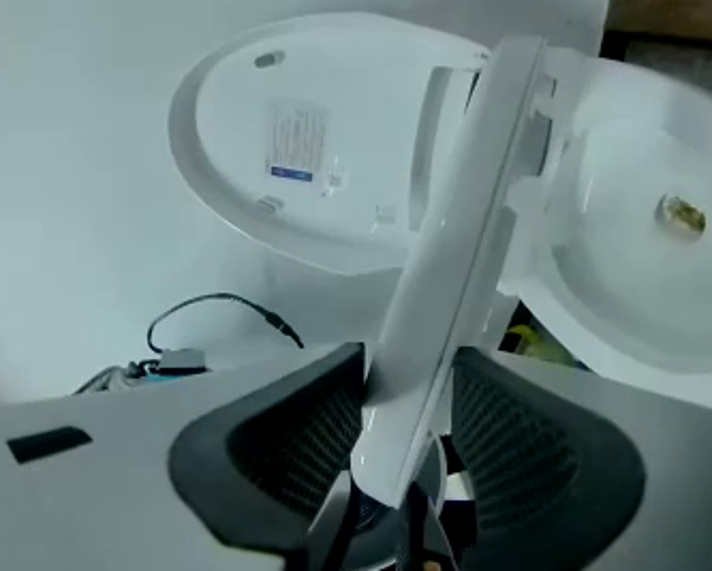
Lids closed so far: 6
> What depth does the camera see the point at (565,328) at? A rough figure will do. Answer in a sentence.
I'd say 0.36 m.
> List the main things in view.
toilet bowl, seat, lid, black cable, gripper fingers
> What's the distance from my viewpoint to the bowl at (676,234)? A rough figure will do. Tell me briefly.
Somewhere near 0.36 m.
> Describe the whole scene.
A white toilet is seen from close by, with its oval lid on the left and its bowl on the right. Two dark gripper fingers are on either side of the white seat between them. A black cable lies against the pale background at the lower left.
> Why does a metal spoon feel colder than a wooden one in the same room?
Metal conducts heat away from your hand faster than wood does.
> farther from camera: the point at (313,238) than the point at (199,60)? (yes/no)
yes
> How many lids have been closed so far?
6 lids
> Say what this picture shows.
A gripper with dark fingers is at the raised seat of a white toilet.
